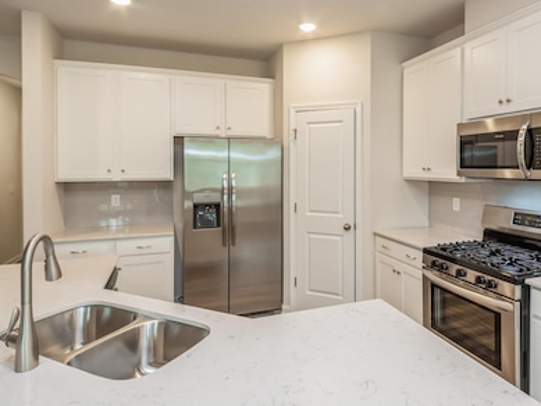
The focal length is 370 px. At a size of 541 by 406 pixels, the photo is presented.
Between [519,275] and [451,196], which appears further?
[451,196]

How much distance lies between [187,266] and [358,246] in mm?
1564

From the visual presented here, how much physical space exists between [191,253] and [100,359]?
1975 millimetres

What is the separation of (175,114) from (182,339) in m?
2.62

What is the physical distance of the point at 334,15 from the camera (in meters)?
2.90

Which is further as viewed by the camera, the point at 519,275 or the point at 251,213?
the point at 251,213

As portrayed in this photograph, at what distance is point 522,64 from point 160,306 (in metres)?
2.38

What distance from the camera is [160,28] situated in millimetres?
3351

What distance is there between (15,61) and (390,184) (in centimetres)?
375

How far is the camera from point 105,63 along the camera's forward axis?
12.3 feet

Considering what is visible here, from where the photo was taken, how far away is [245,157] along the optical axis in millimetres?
3525

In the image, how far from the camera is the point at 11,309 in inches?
68.2

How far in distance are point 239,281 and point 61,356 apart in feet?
6.67

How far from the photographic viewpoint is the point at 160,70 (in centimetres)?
360

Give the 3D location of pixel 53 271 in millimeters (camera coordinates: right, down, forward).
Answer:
(-826, 257, 1570)

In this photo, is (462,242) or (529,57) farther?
(462,242)

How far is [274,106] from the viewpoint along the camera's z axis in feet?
12.9

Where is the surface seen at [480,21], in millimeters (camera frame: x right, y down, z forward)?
(1521, -1313, 2429)

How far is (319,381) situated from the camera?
107cm

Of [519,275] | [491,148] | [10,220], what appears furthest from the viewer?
[10,220]

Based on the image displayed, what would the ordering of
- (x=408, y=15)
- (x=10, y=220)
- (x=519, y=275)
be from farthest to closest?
(x=10, y=220)
(x=408, y=15)
(x=519, y=275)

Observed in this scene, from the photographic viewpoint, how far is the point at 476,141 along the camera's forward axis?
7.84 feet

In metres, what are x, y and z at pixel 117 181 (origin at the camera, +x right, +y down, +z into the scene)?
(-1.46, -0.23, 3.79)
